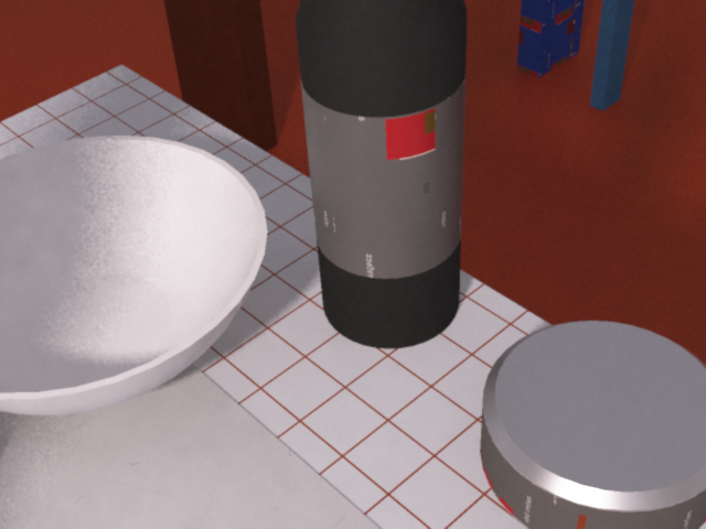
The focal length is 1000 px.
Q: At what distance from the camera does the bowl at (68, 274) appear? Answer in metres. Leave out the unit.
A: 0.458
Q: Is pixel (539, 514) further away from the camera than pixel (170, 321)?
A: no
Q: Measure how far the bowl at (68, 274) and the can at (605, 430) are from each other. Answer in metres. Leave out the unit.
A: 0.251
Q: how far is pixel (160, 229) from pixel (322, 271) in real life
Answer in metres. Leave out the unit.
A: 0.091
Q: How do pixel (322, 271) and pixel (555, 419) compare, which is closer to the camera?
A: pixel (555, 419)
